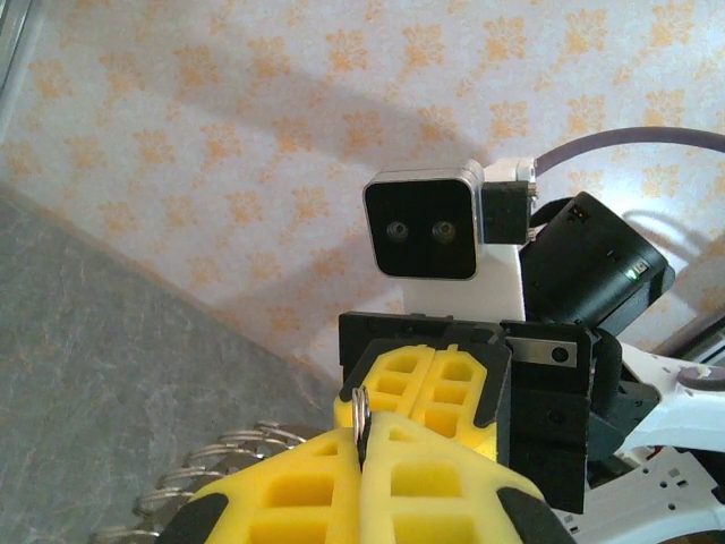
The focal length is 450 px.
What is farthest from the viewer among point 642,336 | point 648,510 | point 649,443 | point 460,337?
point 642,336

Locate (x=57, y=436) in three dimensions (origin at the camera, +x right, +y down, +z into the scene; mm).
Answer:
(-275, 150, 405)

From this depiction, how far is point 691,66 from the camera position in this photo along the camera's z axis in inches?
20.89

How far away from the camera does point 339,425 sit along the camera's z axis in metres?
0.136

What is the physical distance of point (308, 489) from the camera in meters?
0.072

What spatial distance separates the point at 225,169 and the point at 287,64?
16.1 centimetres

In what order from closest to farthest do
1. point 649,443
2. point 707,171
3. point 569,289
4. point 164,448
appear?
1. point 569,289
2. point 649,443
3. point 164,448
4. point 707,171

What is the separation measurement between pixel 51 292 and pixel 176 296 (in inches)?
7.55

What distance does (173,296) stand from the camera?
642 mm

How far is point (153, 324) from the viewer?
22.71 inches

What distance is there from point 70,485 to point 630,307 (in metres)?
0.453

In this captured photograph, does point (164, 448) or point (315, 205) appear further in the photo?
point (315, 205)

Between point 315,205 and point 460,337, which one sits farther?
point 315,205

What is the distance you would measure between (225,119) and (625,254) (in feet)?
1.667

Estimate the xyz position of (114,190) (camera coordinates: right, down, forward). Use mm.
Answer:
(-342, -116, 626)

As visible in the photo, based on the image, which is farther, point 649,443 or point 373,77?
point 373,77

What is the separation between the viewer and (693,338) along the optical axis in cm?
69.4

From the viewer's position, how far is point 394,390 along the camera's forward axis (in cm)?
14.7

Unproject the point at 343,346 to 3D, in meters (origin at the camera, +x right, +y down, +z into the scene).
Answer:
(-0.006, 0.032, 0.196)

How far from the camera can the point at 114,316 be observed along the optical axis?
21.57 inches

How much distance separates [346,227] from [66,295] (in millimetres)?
361

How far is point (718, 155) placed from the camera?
57.6 cm

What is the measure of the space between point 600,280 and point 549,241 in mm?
32
